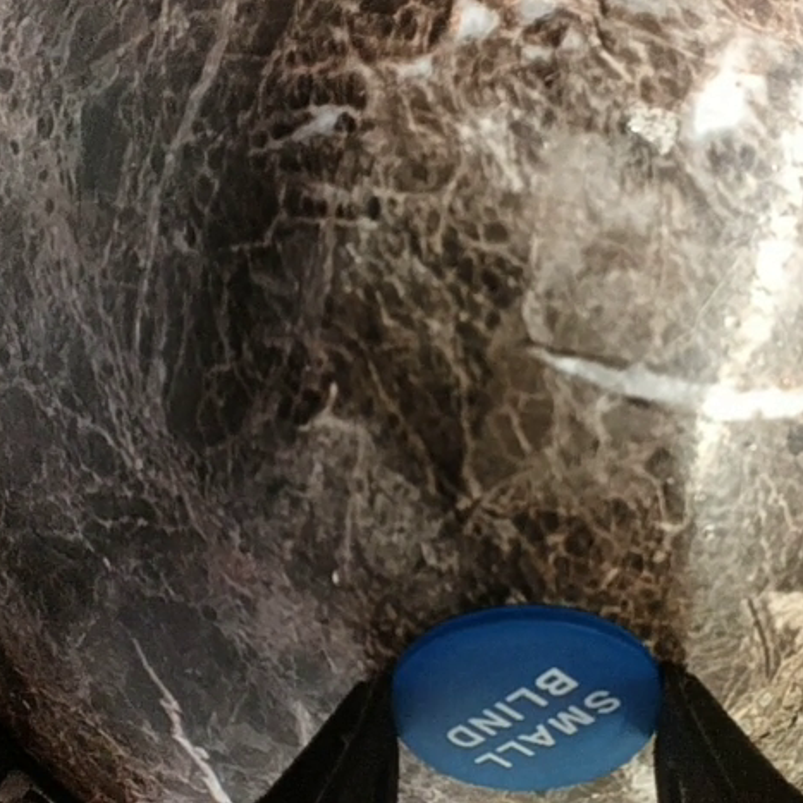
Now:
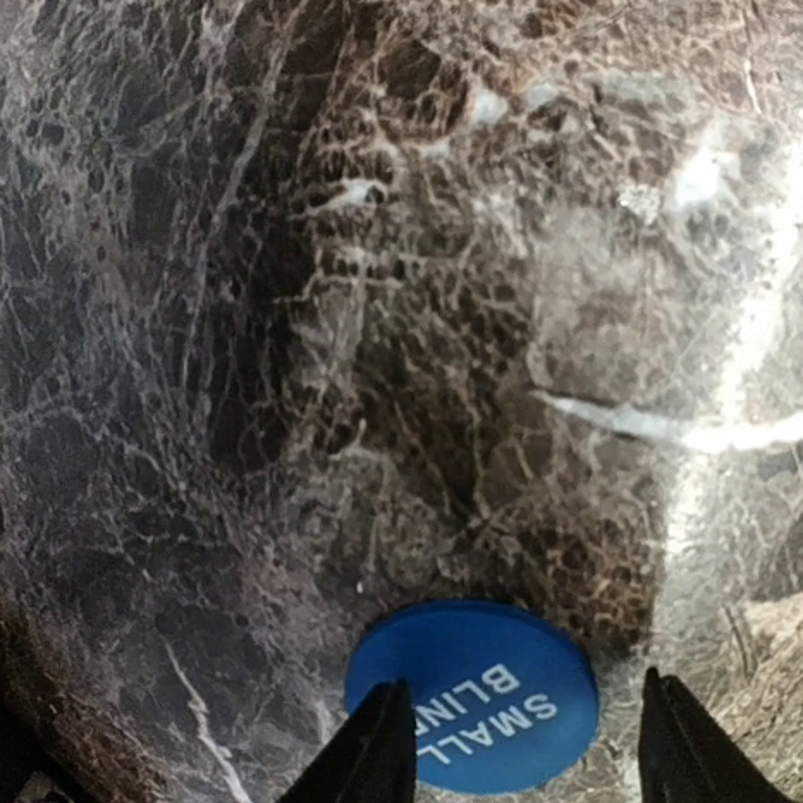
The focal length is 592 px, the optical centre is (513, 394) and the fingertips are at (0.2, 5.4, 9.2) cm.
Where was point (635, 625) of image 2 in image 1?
[646, 618]
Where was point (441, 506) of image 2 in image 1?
[424, 484]
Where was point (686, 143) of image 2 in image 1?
[706, 63]
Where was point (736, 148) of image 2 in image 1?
[763, 71]
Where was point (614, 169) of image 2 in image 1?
[624, 90]
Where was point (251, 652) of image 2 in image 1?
[222, 648]
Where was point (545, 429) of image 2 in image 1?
[545, 393]
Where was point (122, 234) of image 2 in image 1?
[72, 183]
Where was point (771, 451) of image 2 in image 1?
[802, 421]
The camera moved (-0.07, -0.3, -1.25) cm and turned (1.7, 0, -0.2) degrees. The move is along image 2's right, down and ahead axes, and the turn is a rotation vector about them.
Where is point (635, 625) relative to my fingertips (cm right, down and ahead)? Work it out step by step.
In image 1: (646, 618)
Lens distortion: too large to triangulate
Estimated depth ≈ 9.9 cm
Right of the camera ≈ 2.2 cm
Down from the camera ≈ 4.1 cm
Offset = (right, down, depth) - fingertips = (2.2, 4.1, 9.9) - (0.2, 5.4, 9.2) = (2.0, -1.3, 0.7) cm
Would closing now pinch that exact spot? maybe
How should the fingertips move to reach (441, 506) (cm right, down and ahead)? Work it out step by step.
In image 1: (424, 484)
Lens distortion: small
Corrected for the turn = (424, 484) rotated by (-1.7, 0, 0.2) degrees = (423, 502)
Parallax in x = 423 - 441 = -18 px
Pixels from centre = 423 - 513 = -90 px
Depth = (focal length × move right - pixels from centre × move ahead) / parallax = (592 × (-0.07) - (-90) × (-1.25)) / (-18) = (-41.44 - 112.5) / (-18) = -153.94 / (-18) = 8.6 cm
Right of the camera = (x - centre x) × depth / focal length = (441 - 513) × 8.6 / 592 = -1.0 cm
Down from the camera = (y - centre y) × depth / focal length = (506 - 394) × 8.6 / 592 = 1.6 cm
Offset = (right, down, depth) - fingertips = (-1.0, 1.6, 8.6) - (0.2, 5.4, 9.2) = (-1.2, -3.8, -0.6) cm
Would closing now pinch that exact spot? no
